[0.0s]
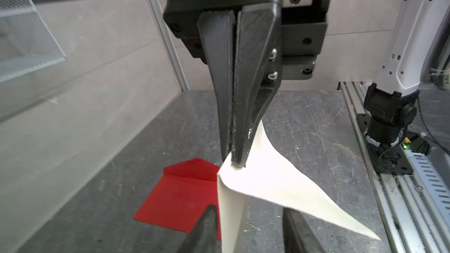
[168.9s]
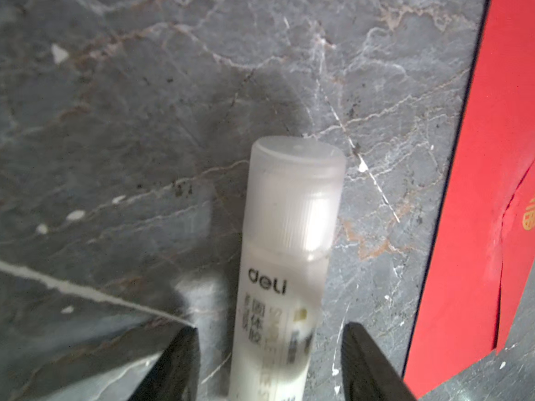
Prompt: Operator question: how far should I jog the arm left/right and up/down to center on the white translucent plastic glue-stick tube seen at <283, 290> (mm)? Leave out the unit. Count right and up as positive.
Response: [4, 25]

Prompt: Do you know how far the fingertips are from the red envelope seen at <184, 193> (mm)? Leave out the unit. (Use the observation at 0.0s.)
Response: 372

